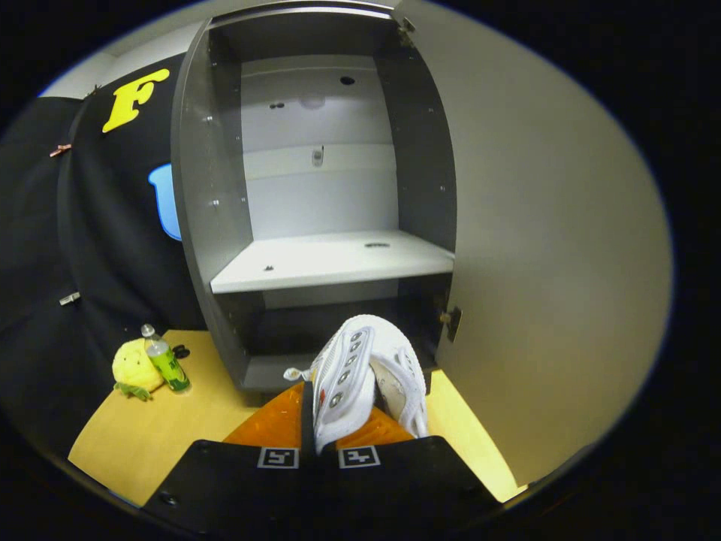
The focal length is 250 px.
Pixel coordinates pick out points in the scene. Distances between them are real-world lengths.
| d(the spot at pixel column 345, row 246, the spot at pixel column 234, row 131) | 34.7cm |
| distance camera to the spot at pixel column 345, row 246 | 42.4cm |
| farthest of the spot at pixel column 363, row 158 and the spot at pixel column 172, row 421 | the spot at pixel column 363, row 158 |
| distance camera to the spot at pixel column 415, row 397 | 10.6cm |
